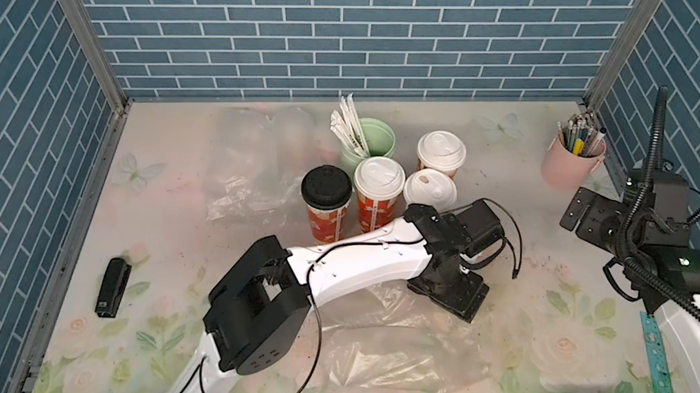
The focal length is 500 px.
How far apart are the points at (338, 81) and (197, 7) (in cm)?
37.3
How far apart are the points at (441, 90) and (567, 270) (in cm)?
52.1
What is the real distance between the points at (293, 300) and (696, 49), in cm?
89.8
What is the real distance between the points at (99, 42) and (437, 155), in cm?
78.8
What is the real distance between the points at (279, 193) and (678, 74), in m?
0.820
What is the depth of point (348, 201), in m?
0.859
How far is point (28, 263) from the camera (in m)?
0.910
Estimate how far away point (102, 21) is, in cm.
109.8
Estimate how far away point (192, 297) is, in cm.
91.0
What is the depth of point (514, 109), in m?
1.229
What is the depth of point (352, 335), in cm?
86.0
